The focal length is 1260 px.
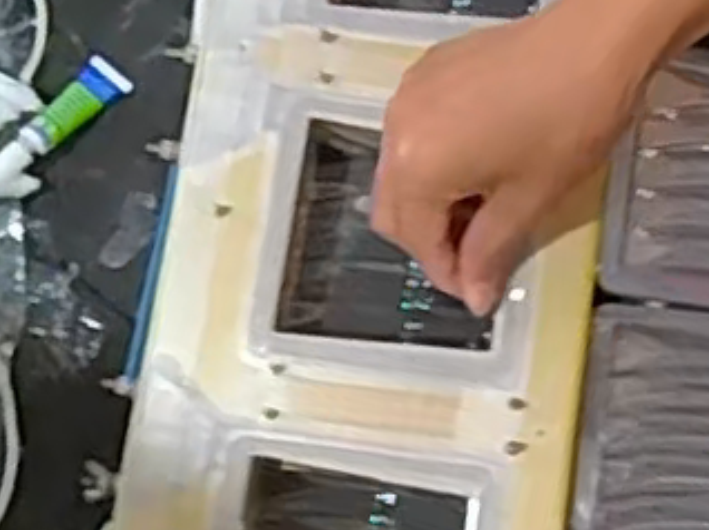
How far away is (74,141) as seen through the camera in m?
0.556

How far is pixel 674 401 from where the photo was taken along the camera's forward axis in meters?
0.499

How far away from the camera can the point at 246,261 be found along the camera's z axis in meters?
0.510

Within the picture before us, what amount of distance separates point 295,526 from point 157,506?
0.174ft

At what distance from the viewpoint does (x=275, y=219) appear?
514 millimetres

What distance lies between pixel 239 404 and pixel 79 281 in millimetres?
102

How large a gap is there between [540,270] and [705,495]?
0.365 ft

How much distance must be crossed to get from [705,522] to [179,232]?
238mm

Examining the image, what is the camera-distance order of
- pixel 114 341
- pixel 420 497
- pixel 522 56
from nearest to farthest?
pixel 522 56 < pixel 420 497 < pixel 114 341

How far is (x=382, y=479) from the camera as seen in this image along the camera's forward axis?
49.0 centimetres

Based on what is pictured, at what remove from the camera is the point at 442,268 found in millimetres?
479

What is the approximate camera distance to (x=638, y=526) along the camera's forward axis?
49.1cm

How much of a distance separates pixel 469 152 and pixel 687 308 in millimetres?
128

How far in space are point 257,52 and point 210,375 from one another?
0.130 meters

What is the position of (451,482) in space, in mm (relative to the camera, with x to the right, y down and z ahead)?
(37, 83, 485)

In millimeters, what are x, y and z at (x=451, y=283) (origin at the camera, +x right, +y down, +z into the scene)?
(37, 7, 481)

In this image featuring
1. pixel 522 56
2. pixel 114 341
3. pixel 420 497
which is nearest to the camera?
pixel 522 56

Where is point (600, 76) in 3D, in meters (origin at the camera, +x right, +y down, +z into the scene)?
(0.082, -0.063, 0.414)

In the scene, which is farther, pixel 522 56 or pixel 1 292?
pixel 1 292

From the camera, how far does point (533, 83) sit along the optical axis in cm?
42.0

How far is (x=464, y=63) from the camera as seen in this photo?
43.8 cm
